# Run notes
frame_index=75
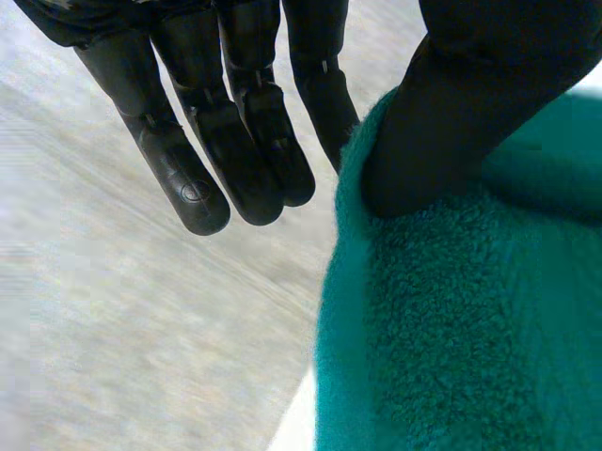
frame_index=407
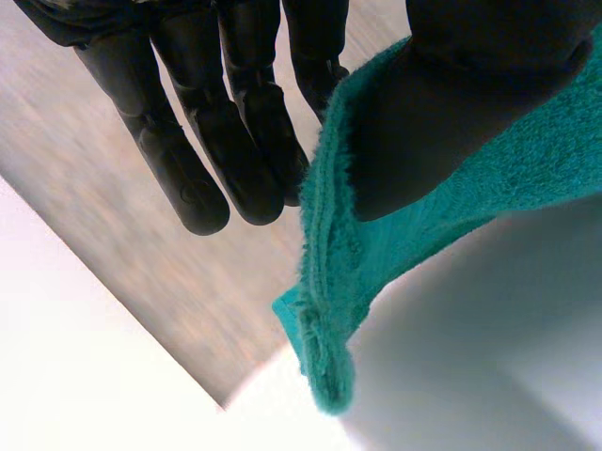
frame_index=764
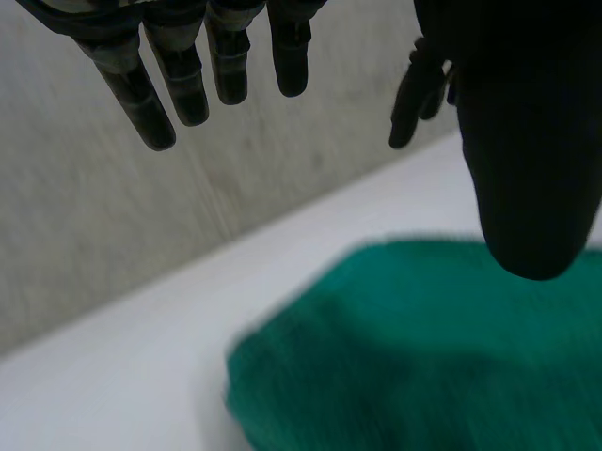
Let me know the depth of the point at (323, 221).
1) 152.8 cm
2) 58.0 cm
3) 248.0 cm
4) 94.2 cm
2)
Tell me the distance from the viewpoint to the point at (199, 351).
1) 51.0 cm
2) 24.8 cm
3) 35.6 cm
3)
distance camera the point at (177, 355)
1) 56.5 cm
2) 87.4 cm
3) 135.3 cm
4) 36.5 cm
4)
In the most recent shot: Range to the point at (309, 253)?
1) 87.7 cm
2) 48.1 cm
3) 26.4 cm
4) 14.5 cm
2)
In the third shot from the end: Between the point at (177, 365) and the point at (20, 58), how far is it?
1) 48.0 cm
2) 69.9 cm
1)
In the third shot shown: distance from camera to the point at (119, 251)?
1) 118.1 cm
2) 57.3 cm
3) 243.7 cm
2)
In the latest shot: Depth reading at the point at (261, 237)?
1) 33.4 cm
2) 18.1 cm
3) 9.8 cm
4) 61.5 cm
4)
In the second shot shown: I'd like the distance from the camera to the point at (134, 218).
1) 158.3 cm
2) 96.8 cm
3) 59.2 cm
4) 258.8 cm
3)
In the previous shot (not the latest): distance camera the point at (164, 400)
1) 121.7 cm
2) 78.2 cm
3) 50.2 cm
3)
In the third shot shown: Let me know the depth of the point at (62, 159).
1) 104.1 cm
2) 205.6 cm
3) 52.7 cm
3)
